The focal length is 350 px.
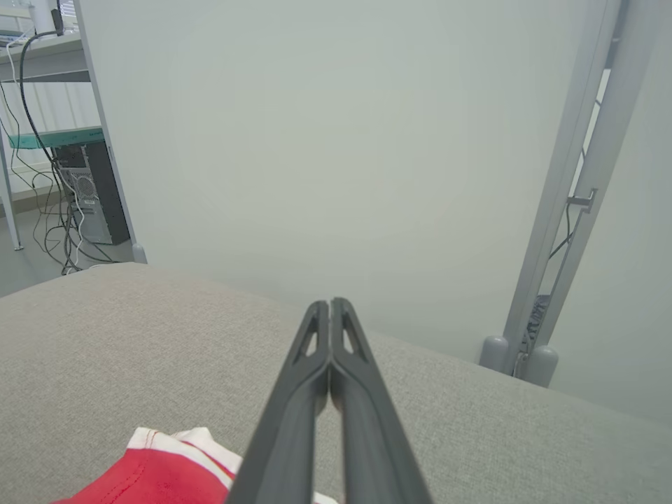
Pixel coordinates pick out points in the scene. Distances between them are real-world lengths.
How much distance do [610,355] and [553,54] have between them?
0.44 m

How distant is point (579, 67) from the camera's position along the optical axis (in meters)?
0.44

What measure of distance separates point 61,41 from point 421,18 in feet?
2.83

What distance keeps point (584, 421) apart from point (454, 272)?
0.33 m

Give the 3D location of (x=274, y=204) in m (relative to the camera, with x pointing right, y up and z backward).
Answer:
(-0.127, 0.096, -0.713)

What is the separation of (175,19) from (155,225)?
47.8 centimetres

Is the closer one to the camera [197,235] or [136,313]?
[136,313]

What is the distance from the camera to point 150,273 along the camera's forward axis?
20.85 inches

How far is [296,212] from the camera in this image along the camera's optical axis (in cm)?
69.4

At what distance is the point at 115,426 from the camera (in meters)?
0.24

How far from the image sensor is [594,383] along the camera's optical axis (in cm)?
54.5

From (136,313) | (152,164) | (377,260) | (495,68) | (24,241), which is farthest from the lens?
(24,241)

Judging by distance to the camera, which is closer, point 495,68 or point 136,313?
point 136,313

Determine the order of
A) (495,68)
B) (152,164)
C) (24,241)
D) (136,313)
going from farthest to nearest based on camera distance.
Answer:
(24,241), (152,164), (495,68), (136,313)

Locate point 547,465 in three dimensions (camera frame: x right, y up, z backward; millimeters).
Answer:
(148, -149, -230)

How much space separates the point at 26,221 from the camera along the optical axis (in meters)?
1.68

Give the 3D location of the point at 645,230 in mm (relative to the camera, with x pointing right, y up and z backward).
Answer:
(405, 28, -456)

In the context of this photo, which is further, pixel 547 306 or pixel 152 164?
pixel 152 164

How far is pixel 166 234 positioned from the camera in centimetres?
90.2

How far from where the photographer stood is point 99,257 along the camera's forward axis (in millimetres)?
1402

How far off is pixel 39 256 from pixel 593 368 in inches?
70.36

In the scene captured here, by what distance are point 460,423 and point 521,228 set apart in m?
0.36

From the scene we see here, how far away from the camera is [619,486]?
0.22 m
